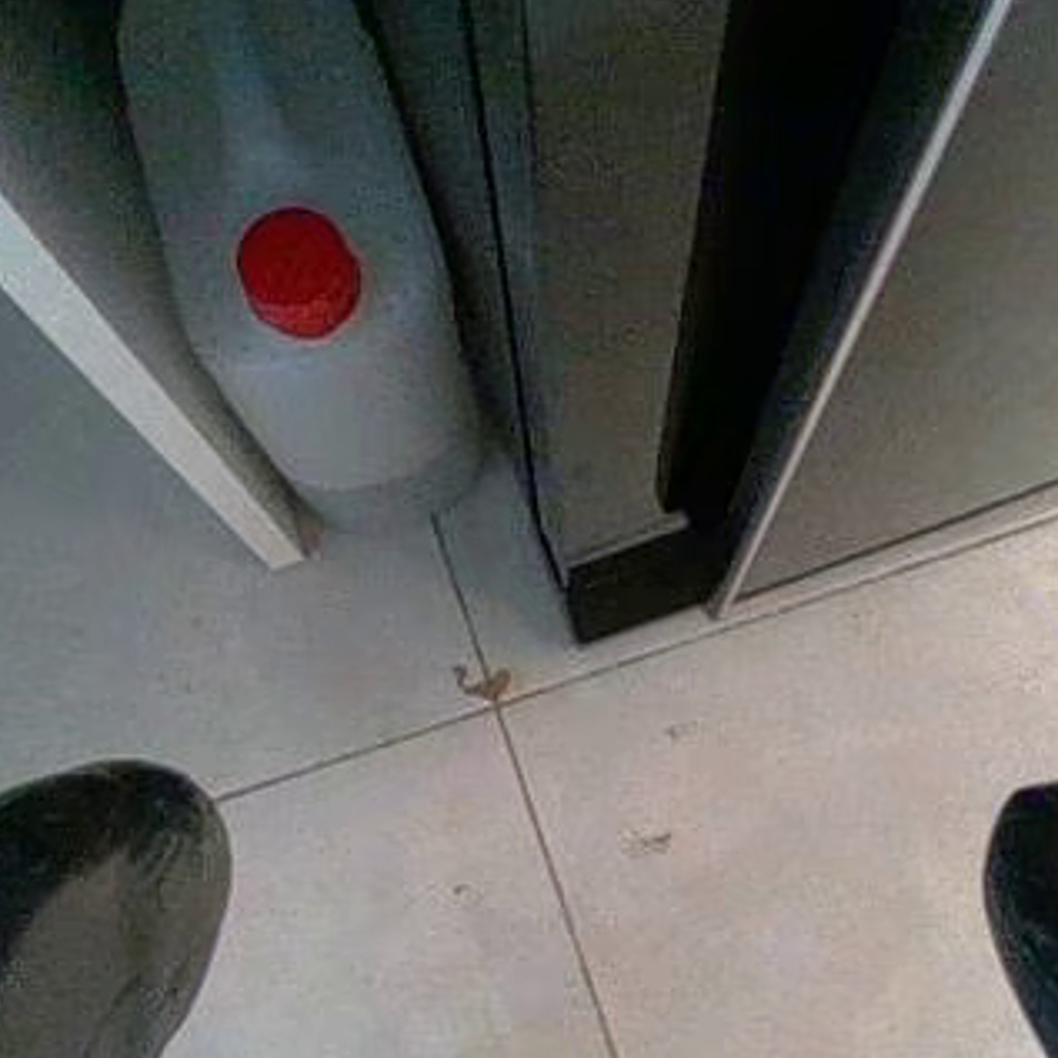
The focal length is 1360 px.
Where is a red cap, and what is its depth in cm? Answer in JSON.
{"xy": [302, 268], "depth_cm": 49.2}
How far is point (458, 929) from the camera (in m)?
0.674
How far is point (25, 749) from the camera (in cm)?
70.3
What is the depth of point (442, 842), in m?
0.680
